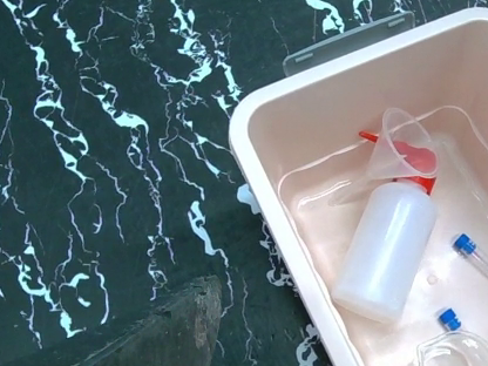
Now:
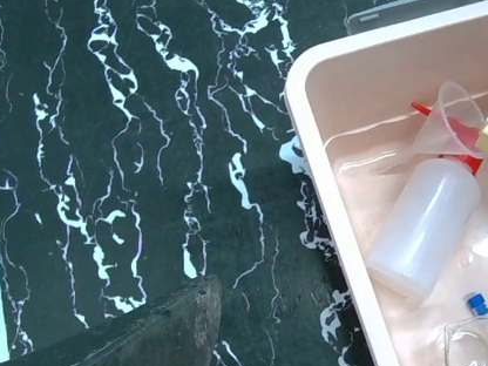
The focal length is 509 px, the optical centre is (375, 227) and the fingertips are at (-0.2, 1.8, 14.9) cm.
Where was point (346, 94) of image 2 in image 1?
[292, 132]
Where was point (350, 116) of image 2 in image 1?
[299, 152]
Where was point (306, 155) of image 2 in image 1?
[255, 195]
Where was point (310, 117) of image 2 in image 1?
[255, 159]
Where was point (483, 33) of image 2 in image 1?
[416, 59]
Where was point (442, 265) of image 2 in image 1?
[409, 285]
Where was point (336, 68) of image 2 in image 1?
[277, 109]
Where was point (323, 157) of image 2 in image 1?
[272, 195]
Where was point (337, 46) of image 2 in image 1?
[276, 88]
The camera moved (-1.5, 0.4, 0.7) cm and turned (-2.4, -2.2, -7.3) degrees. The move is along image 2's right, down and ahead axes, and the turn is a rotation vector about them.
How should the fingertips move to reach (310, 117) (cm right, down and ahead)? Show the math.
Match in image 1: (255, 159)
Lens distortion: small
Without the rotation = (255, 159) rotated by (2.4, 2.2, 7.3) degrees = (286, 124)
Parallax in x = 286 − 310 = -24 px
Pixels from centre = 286 − 375 = -89 px
Depth = (focal length × move right − pixels from centre × move ahead) ÷ parallax = (509 × (-1.5) − (-89) × 0.7) ÷ (-24) = (-763.5 − (-62.3)) ÷ (-24) = -701.2 ÷ (-24) = 29.2 cm
Right of the camera = (x − centre x) × depth ÷ focal length = (310 − 375) × 29.2 ÷ 509 = -3.7 cm
Down from the camera = (y − centre y) × depth ÷ focal length = (117 − 227) × 29.2 ÷ 509 = -6.3 cm
Offset = (right, down, depth) − fingertips = (-3.7, -6.3, 29.2) − (-0.2, 1.8, 14.9) = (-3.5, -8.1, 14.3) cm
If I closed now, would that point be between the fingertips? no
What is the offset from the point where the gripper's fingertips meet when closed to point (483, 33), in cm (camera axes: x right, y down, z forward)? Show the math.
Match in image 1: (416, 59)
Lens distortion: small
Without the rotation = (416, 59) rotated by (2.4, 2.2, 7.3) degrees = (459, 42)
Parallax in x = 459 − 483 = -24 px
Pixels from centre = 459 − 375 = 84 px
Depth = (focal length × move right − pixels from centre × move ahead) ÷ parallax = (509 × (-1.5) − 84 × 0.7) ÷ (-24) = (-763.5 − 58.8) ÷ (-24) = -822.3 ÷ (-24) = 34.3 cm
Right of the camera ≈ 7.4 cm
Down from the camera ≈ -13.2 cm
Offset = (right, down, depth) − fingertips = (7.4, -13.2, 34.3) − (-0.2, 1.8, 14.9) = (7.6, -15.0, 19.4) cm
If I closed now, would that point be between the fingertips? no
